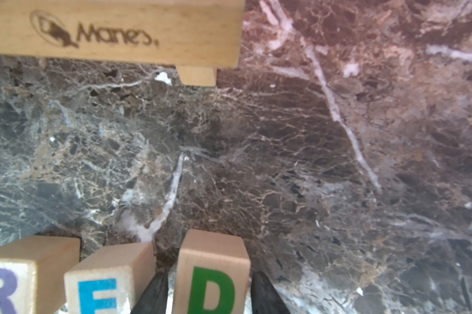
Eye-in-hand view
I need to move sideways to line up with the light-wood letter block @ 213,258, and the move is 2 millimetres to the right.
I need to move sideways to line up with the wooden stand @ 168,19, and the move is 11 millimetres to the left.
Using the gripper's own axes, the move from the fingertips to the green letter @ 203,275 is 2 millimetres to the left, 11 millimetres up and 5 millimetres back.
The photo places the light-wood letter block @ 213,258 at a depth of 86 millimetres.
